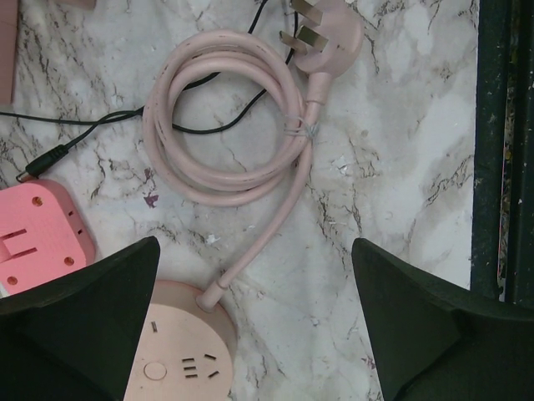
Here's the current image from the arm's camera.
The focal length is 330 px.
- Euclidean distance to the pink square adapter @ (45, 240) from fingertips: 13.6 centimetres
